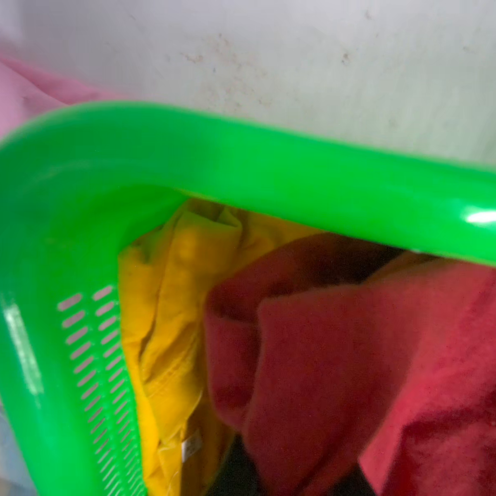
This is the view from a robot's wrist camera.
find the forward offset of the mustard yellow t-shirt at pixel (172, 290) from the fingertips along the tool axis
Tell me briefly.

About 36 mm, forward only.

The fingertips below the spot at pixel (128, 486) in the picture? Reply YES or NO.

NO.

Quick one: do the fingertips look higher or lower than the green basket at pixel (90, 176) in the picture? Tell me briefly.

The fingertips are lower in the picture.

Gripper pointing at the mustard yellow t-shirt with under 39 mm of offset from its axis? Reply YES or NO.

NO

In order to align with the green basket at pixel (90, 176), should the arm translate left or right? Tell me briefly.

Left!

